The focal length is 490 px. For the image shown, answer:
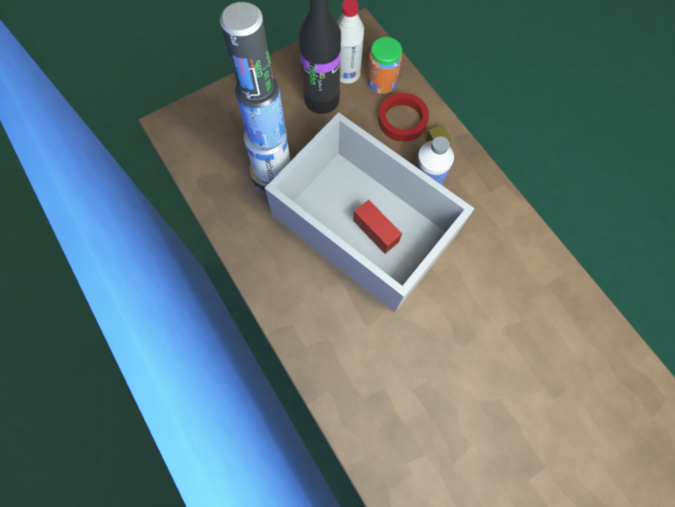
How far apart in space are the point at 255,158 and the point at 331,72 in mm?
226

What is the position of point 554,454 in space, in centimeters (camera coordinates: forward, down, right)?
(81.6, 33.5, 36.4)

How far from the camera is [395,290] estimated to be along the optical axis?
2.572 feet

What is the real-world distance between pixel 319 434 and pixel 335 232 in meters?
0.97

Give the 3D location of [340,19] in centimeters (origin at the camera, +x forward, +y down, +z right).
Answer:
(92.3, -44.3, 0.6)

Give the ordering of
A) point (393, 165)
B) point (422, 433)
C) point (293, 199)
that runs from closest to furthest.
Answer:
point (422, 433) → point (393, 165) → point (293, 199)

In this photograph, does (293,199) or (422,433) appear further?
(293,199)

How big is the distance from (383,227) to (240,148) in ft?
1.14

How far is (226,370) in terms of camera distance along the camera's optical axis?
882mm

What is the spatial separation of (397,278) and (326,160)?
27.2cm

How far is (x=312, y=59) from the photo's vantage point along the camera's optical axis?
88.0cm

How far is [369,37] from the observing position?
1099mm

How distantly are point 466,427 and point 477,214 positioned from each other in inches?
15.73

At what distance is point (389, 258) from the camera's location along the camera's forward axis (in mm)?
923

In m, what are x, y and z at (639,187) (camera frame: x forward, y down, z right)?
(1.977, -0.269, 1.228)

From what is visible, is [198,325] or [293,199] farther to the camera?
[293,199]

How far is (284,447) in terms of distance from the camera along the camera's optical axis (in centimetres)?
105.9

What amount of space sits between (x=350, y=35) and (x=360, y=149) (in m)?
0.22

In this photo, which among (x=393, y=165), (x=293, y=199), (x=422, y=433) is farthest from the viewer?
(x=293, y=199)

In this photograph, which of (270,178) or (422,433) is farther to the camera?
(270,178)

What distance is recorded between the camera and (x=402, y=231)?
942mm

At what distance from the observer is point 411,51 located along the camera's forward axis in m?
2.19

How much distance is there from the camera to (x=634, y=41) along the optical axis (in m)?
2.22
